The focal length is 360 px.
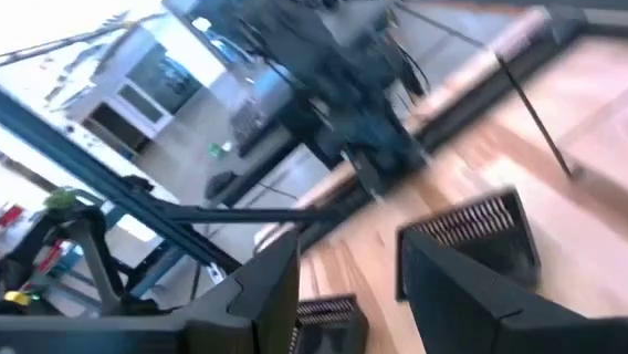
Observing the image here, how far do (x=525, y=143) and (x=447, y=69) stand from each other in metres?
2.131

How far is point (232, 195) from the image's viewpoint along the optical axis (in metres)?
1.021

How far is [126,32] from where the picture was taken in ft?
13.132

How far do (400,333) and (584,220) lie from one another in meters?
0.241

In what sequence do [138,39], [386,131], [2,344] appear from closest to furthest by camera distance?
[2,344] → [386,131] → [138,39]

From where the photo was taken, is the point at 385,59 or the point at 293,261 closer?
the point at 293,261

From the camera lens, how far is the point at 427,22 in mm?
3235

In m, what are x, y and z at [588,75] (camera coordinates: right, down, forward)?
(0.394, -0.145, 0.507)

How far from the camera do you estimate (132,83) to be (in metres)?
4.123

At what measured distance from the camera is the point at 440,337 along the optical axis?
7.8cm

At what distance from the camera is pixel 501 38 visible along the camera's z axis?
2.323 ft

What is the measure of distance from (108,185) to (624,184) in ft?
2.110

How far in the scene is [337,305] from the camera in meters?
0.484

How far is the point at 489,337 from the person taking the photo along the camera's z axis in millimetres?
60

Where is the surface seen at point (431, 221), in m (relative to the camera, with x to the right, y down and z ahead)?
(0.159, 0.061, 0.481)

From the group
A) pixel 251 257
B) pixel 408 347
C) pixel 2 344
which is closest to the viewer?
pixel 2 344

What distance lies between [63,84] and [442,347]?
4.733 metres

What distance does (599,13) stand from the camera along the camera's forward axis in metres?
0.551

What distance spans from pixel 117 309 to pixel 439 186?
669mm

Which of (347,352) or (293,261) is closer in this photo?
(293,261)

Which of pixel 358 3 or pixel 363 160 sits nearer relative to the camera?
pixel 363 160

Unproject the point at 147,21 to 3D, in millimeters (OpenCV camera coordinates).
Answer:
(-1869, -1746, 4069)

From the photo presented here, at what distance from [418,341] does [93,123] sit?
4513mm
